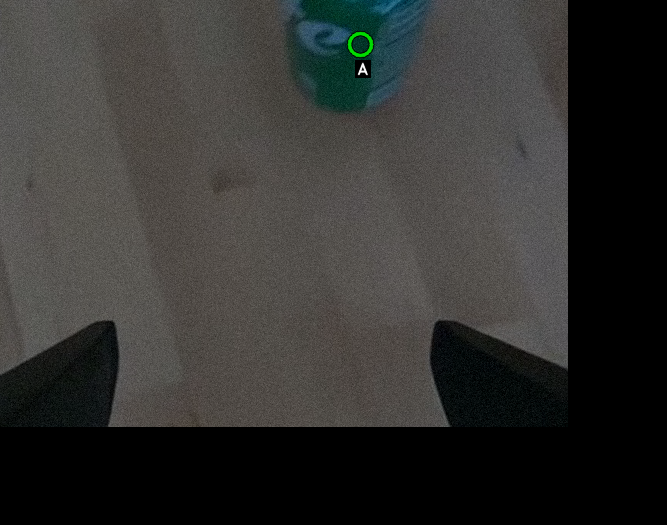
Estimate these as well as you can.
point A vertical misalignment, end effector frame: up by 66 mm
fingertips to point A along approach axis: 120 mm
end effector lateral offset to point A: right by 39 mm
